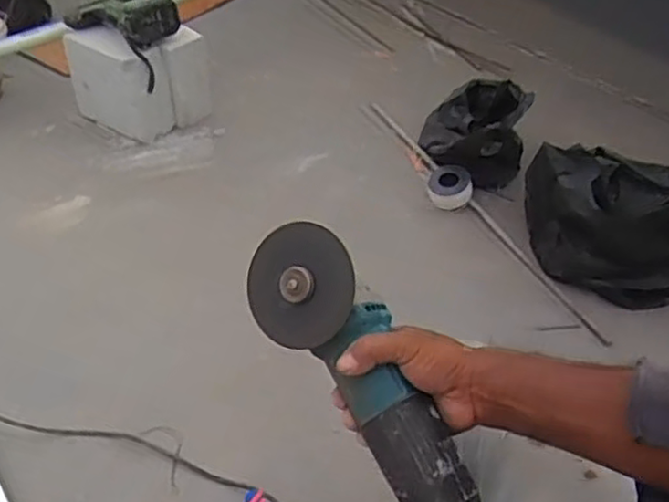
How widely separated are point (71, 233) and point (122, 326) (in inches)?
9.29

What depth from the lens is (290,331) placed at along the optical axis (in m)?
0.57

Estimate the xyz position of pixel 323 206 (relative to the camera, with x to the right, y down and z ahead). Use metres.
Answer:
(-0.021, -0.087, 1.350)

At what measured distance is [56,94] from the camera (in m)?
1.67

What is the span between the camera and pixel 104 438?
1000mm

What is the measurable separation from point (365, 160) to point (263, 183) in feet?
0.79

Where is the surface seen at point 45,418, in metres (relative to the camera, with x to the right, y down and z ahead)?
(-0.422, 0.245, 1.033)

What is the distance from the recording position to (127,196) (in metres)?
1.38

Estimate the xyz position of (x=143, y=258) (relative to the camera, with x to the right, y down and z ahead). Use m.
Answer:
(-0.354, 0.014, 1.302)

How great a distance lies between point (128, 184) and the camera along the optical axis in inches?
55.20

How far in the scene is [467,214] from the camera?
134.6 cm

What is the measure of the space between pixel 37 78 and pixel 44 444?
106.2 centimetres

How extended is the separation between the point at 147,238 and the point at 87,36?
18.38 inches

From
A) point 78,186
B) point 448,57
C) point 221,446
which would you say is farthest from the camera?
point 448,57

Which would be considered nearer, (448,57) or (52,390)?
(52,390)

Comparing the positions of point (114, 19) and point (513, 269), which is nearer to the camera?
point (513, 269)

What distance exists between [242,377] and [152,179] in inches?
20.19

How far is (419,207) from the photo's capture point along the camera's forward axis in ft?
4.49

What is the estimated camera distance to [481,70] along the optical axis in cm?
173.2

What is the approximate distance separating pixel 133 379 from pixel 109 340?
0.10 m

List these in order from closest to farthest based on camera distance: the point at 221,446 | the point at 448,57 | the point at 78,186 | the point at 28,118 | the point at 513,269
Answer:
1. the point at 221,446
2. the point at 513,269
3. the point at 78,186
4. the point at 28,118
5. the point at 448,57

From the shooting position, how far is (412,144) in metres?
1.52

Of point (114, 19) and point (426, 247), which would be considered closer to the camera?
point (426, 247)
